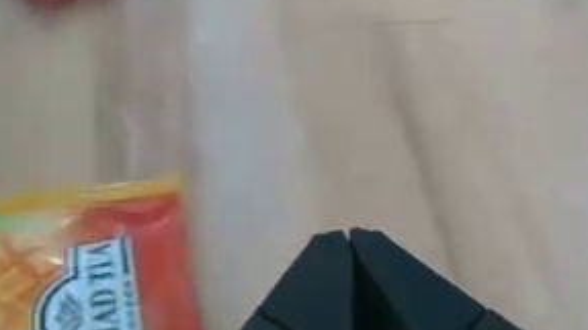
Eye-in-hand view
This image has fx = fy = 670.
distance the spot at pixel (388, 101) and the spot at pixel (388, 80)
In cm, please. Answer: 0.7 cm.
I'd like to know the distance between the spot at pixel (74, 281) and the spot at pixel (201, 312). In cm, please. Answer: 2.3 cm.
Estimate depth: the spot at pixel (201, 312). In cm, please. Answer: 12.2 cm.
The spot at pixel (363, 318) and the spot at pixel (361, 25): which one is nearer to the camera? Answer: The spot at pixel (363, 318).
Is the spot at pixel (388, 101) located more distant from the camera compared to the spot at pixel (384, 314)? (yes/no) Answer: Yes.
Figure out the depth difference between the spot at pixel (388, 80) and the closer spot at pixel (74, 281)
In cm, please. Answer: 4.6 cm.
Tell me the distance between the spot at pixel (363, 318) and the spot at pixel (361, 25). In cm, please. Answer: 10.0 cm.
